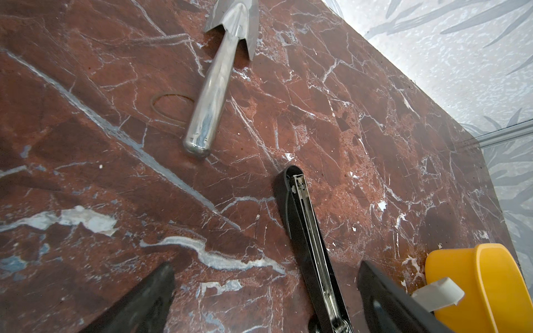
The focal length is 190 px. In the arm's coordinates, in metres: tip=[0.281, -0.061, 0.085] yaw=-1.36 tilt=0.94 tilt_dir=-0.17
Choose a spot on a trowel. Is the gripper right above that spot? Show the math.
Trowel: pixel (236, 14)
Where the gripper would land: (221, 263)
Offset right in the picture ≈ -0.012 m, ignoring height (the point only appears right of the landing spot because of the viewpoint)
Offset up in the picture ≈ 0.245 m
Picture right, in the arm's axes = (cos(yaw), sin(yaw)) = (cos(-1.36), sin(-1.36)) = (0.209, -0.978)
Picture up, in the arm's axes = (-sin(yaw), cos(yaw)) = (0.978, 0.209)
Move = offset right × picture right + offset up × picture up = -0.012 × (0.209, -0.978) + 0.245 × (0.978, 0.209) = (0.237, 0.063) m
Target = tip + move = (0.281, -0.061) + (0.237, 0.063) = (0.518, 0.002) m
Length of the move = √(0.237² + 0.063²) = 0.245 m
Lined up (within 0.02 m)? 0.245 ≥ 0.02, so no
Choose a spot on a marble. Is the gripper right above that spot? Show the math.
Marble: pixel (112, 205)
Where the gripper would land: (221, 263)
Offset right in the picture ≈ -0.084 m
Offset up in the picture ≈ 0.038 m
Picture right, in the arm's axes = (cos(yaw), sin(yaw)) = (cos(-1.36), sin(-1.36)) = (0.209, -0.978)
Picture up, in the arm's axes = (-sin(yaw), cos(yaw)) = (0.978, 0.209)
Move = offset right × picture right + offset up × picture up = -0.084 × (0.209, -0.978) + 0.038 × (0.978, 0.209) = (0.020, 0.090) m
Target = tip + move = (0.281, -0.061) + (0.020, 0.090) = (0.301, 0.029) m
Length of the move = √(0.020² + 0.090²) = 0.092 m
Lined up (within 0.02 m)? 0.092 ≥ 0.02, so no
